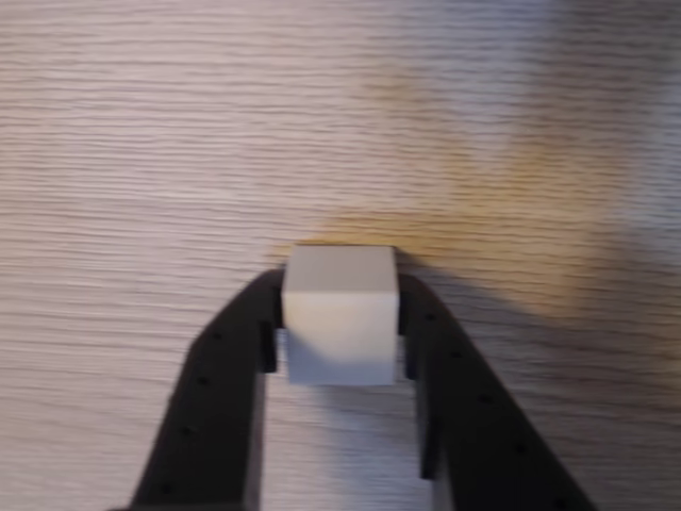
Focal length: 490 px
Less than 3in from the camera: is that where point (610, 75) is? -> no
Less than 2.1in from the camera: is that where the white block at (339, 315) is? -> no
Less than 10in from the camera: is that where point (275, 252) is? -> yes
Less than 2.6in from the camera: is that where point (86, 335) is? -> no
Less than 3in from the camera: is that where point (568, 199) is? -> no
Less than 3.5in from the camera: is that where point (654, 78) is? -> no
